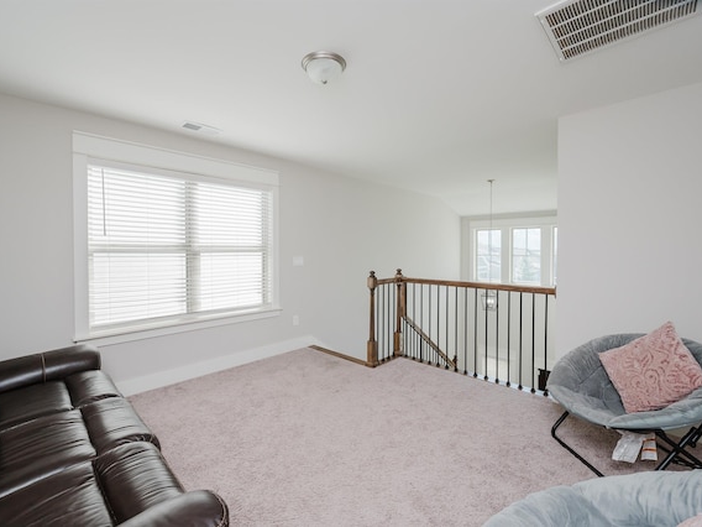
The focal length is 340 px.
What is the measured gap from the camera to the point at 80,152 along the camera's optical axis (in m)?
2.62

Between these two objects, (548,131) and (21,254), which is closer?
(21,254)

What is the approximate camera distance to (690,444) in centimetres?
213

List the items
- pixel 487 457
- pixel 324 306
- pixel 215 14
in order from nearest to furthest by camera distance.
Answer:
1. pixel 215 14
2. pixel 487 457
3. pixel 324 306

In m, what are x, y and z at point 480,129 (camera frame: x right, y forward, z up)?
(1.14, 3.03, 1.18)

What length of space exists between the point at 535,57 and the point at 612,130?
113cm

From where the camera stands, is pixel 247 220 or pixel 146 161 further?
pixel 247 220

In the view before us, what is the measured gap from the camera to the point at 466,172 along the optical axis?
472 cm

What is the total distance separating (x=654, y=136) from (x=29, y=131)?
445 cm

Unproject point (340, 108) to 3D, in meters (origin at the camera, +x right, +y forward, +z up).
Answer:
(-0.08, 2.57, 1.17)

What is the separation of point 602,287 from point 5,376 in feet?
13.5

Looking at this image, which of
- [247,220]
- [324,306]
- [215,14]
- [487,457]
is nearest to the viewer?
[215,14]

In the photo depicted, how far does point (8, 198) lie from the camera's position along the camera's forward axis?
91.9 inches

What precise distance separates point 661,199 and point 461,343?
20.7 feet

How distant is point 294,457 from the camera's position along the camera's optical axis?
209cm

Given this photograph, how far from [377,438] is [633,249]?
2276 mm

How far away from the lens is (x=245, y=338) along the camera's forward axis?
3.74m

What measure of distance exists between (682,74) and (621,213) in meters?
0.89

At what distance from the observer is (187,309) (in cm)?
334

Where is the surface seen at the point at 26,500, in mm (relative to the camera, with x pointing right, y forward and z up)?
(-1132, 1154, -825)

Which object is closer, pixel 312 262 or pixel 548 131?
pixel 548 131

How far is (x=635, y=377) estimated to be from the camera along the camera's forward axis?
81.3 inches

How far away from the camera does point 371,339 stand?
12.4 feet
